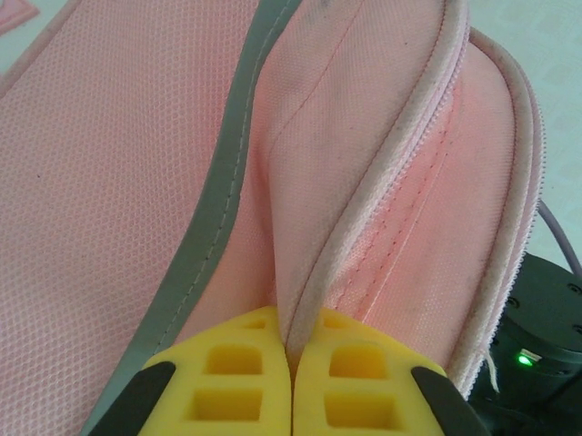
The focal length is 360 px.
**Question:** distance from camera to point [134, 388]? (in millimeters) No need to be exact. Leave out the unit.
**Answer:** 58

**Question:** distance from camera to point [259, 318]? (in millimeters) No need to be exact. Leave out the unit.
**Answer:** 83

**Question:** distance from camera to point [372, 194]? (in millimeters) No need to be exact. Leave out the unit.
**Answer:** 76

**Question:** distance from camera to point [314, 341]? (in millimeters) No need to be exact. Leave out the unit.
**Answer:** 73

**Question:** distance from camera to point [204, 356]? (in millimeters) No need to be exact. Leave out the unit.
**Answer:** 68

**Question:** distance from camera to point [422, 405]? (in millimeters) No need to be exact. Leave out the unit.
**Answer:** 54

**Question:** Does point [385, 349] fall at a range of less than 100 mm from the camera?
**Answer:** Yes.

